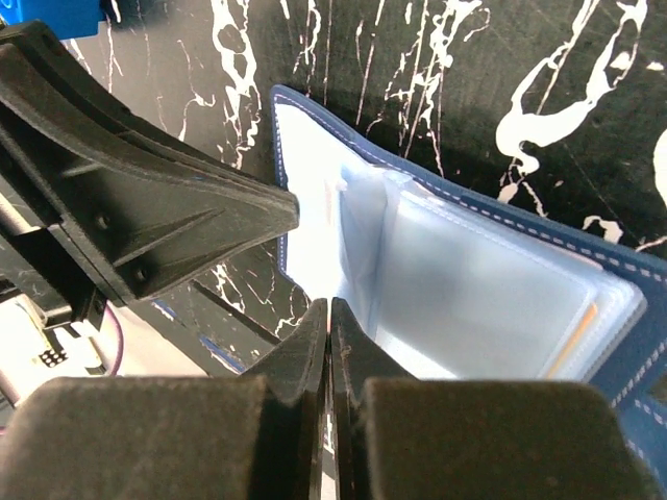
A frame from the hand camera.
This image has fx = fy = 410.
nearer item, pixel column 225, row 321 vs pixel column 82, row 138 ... pixel column 82, row 138
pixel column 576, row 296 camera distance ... 5.1 inches
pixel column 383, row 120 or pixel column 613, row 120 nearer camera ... pixel column 613, row 120
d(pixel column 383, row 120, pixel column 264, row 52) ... 2.4 inches
